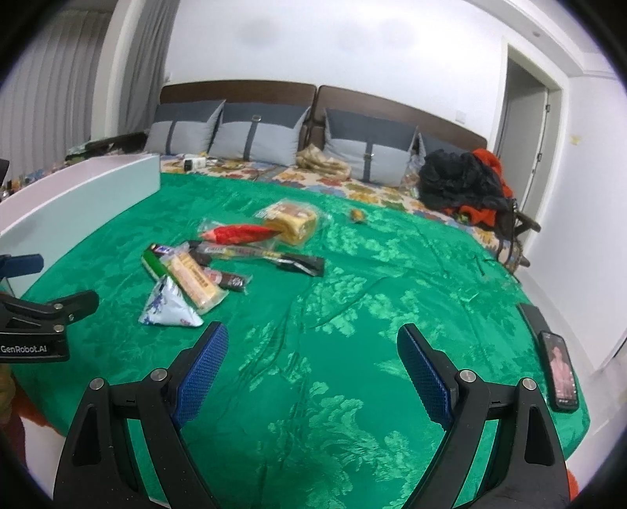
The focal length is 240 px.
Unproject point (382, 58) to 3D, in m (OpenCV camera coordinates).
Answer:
(0.495, -1.371, 1.172)

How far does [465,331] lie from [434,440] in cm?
17.8

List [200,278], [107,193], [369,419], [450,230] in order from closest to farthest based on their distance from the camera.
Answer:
1. [369,419]
2. [200,278]
3. [107,193]
4. [450,230]

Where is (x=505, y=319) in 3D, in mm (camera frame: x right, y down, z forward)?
(338, 104, 310)

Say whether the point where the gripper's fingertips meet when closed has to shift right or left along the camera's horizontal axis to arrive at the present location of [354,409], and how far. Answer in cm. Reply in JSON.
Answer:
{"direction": "right", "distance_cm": 3.6}

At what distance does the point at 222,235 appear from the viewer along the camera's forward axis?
345 millimetres

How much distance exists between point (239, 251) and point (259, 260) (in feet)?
0.10

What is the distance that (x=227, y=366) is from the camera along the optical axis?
0.19 m

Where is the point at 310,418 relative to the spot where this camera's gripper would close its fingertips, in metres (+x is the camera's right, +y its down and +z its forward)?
(0.000, 0.091, 0.035)

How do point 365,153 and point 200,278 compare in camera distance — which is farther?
point 365,153

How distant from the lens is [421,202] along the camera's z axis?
1.21m

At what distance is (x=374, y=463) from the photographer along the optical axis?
0.435ft

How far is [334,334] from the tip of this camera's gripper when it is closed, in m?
0.13

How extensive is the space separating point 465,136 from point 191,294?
6.077ft

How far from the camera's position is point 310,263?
0.34m

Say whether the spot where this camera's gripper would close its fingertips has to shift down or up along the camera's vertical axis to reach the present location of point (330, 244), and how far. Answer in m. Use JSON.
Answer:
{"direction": "up", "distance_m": 0.063}

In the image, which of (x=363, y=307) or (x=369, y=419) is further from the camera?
(x=363, y=307)

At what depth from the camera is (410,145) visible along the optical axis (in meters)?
1.28

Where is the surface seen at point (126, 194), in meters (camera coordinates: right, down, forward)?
(-0.400, -0.142, 0.403)

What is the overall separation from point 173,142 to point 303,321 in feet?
5.29

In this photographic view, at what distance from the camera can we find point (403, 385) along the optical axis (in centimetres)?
20.1

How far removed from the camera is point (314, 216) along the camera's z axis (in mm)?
419

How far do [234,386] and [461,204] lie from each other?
4.181ft

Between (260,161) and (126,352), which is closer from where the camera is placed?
(126,352)

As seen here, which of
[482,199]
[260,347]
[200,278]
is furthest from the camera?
[482,199]

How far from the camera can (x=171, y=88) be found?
1.32 meters

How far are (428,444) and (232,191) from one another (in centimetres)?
64.0
